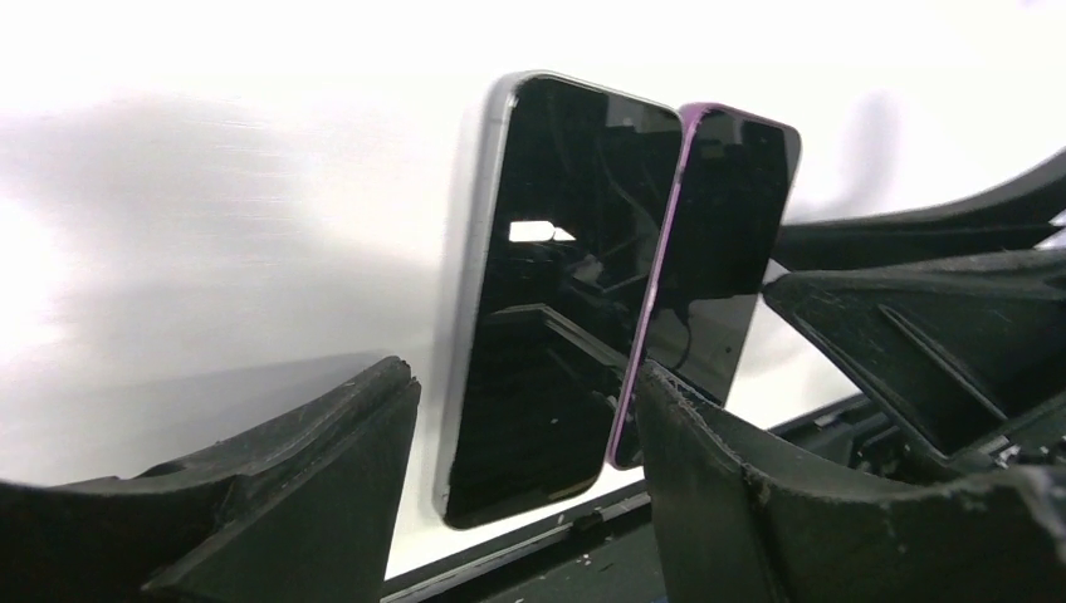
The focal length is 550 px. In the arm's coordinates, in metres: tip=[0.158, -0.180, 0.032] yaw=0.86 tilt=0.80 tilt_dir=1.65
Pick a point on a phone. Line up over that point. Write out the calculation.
Phone: at (582, 143)
Going straight down, the gripper lands at: (488, 344)
Offset right in the image: about 0.032 m
Offset up in the image: about 0.056 m
Image right, in the arm's axes = (cos(yaw), sin(yaw)) = (cos(0.86), sin(0.86)) = (0.652, 0.758)
Image up, in the arm's axes = (-sin(yaw), cos(yaw)) = (-0.758, 0.652)
Move = offset right * image right + offset up * image up = 0.032 * (0.652, 0.758) + 0.056 * (-0.758, 0.652) = (-0.022, 0.061) m
Target = tip + move = (0.158, -0.180) + (-0.022, 0.061) = (0.136, -0.119) m
Length of the move = sqrt((-0.022)^2 + 0.061^2) = 0.065 m
Lined up already (within 0.02 m)? 0.065 >= 0.02, so no
